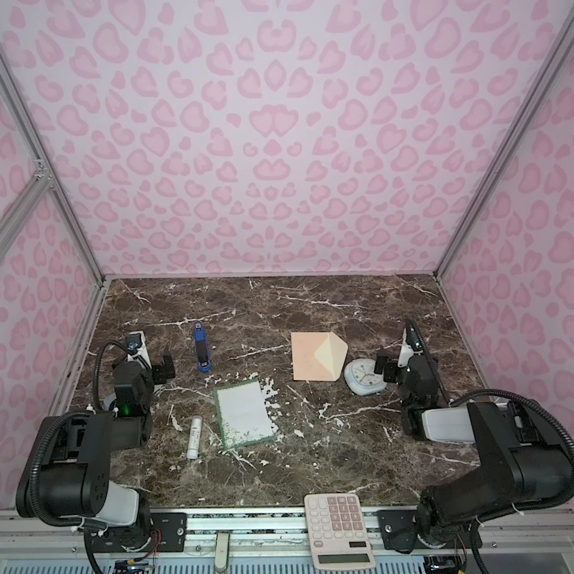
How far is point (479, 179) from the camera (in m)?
1.001
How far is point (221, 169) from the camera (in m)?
0.983
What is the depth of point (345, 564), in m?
0.684
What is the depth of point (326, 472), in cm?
82.6
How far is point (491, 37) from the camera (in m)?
0.755
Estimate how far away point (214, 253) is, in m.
1.201
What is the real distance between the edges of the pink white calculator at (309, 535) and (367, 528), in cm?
12.1
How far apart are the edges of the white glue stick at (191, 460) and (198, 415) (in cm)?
10.4
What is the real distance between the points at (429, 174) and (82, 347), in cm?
112.4
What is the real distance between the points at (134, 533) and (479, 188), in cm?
120.4
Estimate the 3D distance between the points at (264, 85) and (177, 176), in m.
0.324
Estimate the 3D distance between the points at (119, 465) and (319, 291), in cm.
76.5
